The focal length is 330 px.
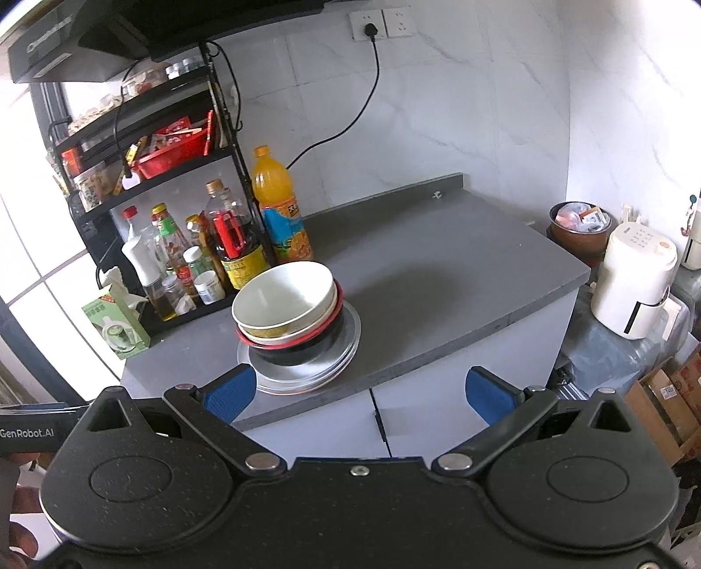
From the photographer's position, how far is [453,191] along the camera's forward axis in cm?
88.2

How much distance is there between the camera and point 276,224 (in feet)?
2.043

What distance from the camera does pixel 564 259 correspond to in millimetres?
554

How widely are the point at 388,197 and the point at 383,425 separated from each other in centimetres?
56.5

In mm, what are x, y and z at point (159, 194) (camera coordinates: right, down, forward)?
(-463, -219, 631)

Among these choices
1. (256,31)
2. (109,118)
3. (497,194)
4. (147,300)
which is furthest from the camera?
(497,194)

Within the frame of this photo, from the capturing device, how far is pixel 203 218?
2.009 feet

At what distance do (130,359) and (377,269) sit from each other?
1.818 ft

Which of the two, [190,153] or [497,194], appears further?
[497,194]

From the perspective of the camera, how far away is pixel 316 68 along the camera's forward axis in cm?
60.8

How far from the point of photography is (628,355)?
58.2cm

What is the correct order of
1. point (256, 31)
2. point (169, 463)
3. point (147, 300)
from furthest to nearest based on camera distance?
point (147, 300) > point (256, 31) > point (169, 463)

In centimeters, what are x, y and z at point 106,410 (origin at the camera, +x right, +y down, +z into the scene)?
(-6.9, 3.3, 6.5)

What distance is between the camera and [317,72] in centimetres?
61.2

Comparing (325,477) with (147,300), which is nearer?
(325,477)

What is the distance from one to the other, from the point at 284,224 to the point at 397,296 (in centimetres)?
26.2

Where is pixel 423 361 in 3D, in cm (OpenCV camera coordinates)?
(9.9, 11.2, 49.0)

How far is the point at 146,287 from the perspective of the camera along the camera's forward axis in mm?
575

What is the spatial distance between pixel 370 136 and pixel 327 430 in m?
0.659

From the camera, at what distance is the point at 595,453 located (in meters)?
0.049

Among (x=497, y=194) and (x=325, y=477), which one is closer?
(x=325, y=477)

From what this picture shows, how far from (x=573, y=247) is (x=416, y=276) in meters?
0.602

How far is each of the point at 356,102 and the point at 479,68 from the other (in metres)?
0.376
